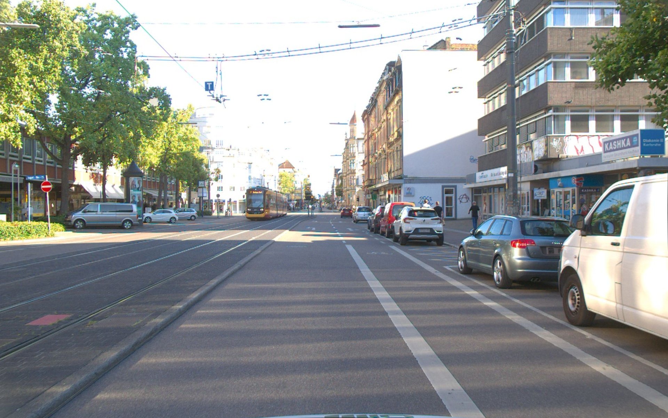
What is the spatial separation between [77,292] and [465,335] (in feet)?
21.8

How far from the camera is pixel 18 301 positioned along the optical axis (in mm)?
8604

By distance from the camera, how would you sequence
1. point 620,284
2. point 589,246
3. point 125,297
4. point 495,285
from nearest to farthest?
point 620,284 < point 589,246 < point 125,297 < point 495,285

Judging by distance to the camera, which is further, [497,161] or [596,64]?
[497,161]

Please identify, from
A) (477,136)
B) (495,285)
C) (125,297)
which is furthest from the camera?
(477,136)

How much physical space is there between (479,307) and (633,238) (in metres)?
2.97

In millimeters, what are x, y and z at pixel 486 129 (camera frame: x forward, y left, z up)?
(45137, -11777, 5799)

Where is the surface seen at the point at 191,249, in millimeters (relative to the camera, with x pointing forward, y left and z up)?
(19317, 5094, -1450)

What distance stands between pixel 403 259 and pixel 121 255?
341 inches

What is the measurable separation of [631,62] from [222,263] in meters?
10.7

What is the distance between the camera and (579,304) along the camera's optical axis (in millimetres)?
7609

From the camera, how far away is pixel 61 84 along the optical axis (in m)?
37.6

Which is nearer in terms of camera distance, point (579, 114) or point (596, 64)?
point (596, 64)

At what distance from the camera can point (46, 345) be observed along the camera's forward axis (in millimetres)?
5832

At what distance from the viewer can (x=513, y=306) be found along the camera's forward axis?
9.06m

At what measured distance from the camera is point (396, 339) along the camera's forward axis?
6.59 m

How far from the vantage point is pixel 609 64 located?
12.5 meters

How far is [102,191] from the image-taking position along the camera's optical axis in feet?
212

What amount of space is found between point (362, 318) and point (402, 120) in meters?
47.8

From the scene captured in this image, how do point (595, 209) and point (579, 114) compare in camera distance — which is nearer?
point (595, 209)

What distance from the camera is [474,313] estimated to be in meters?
8.36

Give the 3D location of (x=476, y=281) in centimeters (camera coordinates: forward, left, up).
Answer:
(1224, -298, -157)

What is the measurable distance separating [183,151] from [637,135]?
207 ft
